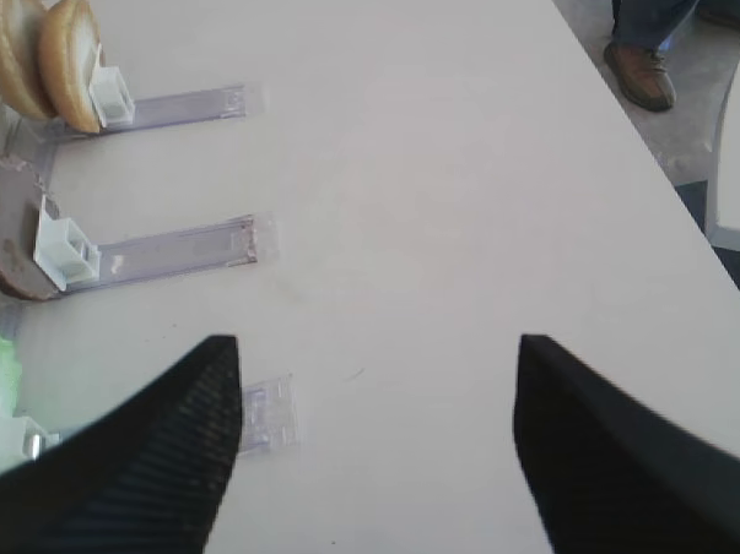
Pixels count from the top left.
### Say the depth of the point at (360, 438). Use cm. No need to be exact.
It's 32 cm away.

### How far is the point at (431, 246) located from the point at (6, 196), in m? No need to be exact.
It's about 0.25 m.

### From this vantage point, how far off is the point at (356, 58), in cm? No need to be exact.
I'd say 52 cm.

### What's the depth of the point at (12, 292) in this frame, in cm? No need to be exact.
Roughly 34 cm from the viewpoint.

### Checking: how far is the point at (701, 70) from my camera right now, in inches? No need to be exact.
The camera is 66 in from the point at (701, 70).

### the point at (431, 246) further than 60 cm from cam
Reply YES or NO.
NO

